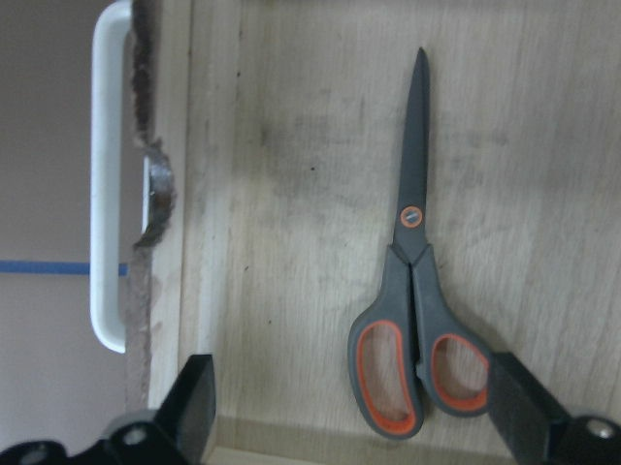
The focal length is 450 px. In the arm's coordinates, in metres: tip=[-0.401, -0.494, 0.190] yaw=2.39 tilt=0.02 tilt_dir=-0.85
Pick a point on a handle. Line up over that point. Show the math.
Handle: pixel (389, 315)
Spot straight below the gripper: (339, 329)
Gap right in the picture ≈ 0.024 m
Gap up in the picture ≈ 0.011 m
Picture right, in the arm's axes = (cos(yaw), sin(yaw)) = (cos(2.39), sin(2.39)) = (-0.731, 0.683)
Picture up, in the arm's axes = (-sin(yaw), cos(yaw)) = (-0.683, -0.731)
Move = gap right × picture right + gap up × picture up = 0.024 × (-0.731, 0.683) + 0.011 × (-0.683, -0.731) = (-0.025, 0.008) m
Goal = tip + move = (-0.401, -0.494) + (-0.025, 0.008) = (-0.426, -0.486) m
Distance to move = √((-0.025)² + 0.008²) = 0.026 m
Lined up to begin with (within 0.02 m)? 0.026 ≥ 0.02, so no
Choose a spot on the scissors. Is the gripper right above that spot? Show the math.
Scissors: pixel (410, 310)
Spot straight below the gripper: (339, 329)
Gap right in the picture ≈ 0.034 m
Gap up in the picture ≈ 0.013 m
Picture right, in the arm's axes = (cos(yaw), sin(yaw)) = (cos(2.39), sin(2.39)) = (-0.731, 0.683)
Picture up, in the arm's axes = (-sin(yaw), cos(yaw)) = (-0.683, -0.731)
Move = gap right × picture right + gap up × picture up = 0.034 × (-0.731, 0.683) + 0.013 × (-0.683, -0.731) = (-0.034, 0.014) m
Goal = tip + move = (-0.401, -0.494) + (-0.034, 0.014) = (-0.435, -0.480) m
Distance to move = √((-0.034)² + 0.014²) = 0.037 m
Lined up (within 0.02 m)? 0.037 ≥ 0.02, so no
